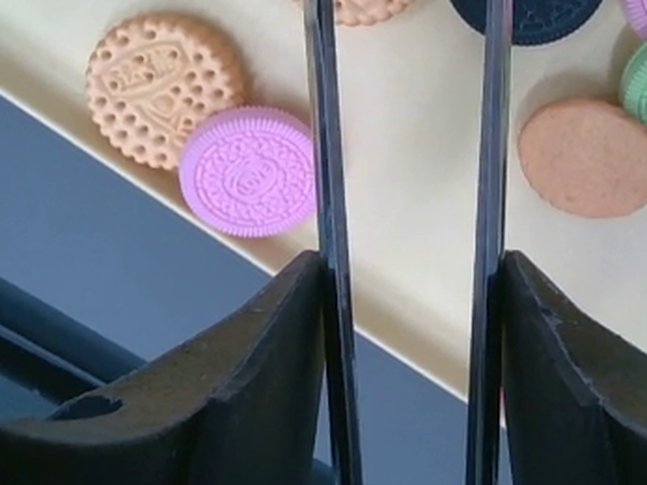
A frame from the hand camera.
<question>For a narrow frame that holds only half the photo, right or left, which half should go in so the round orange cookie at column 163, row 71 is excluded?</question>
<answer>right</answer>
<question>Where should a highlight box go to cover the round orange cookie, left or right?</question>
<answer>left</answer>
